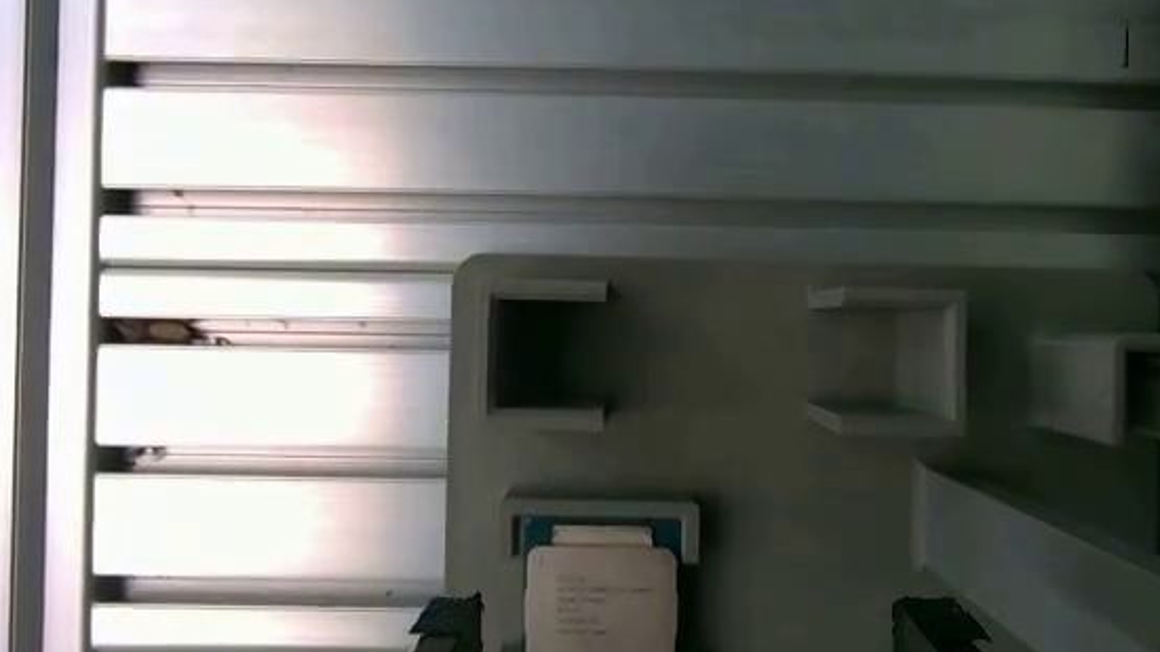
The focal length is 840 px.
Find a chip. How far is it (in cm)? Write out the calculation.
Pixel: (600, 617)
Opposite edges: (524, 609), (678, 614)
Size in the image = sqrt((678 - 524)**2 + (614 - 609)**2) = 154 px
Real size ~ 4.4 cm
Distance from the camera = focal length * real size / size in the image = 840 * 4.4 / 154 = 24.0 cm
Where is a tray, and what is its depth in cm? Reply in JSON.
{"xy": [787, 477], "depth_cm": 25.2}
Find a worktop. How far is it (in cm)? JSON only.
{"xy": [600, 138], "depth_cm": 25.8}
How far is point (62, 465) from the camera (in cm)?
25.3
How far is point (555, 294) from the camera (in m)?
0.213
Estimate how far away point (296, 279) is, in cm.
25.7
